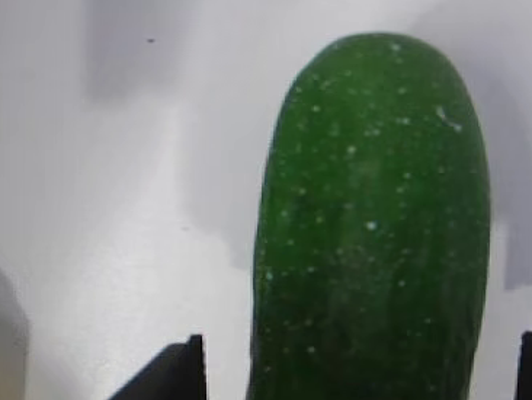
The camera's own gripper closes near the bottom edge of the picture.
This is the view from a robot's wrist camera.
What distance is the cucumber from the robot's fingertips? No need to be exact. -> roughly 0.01 m
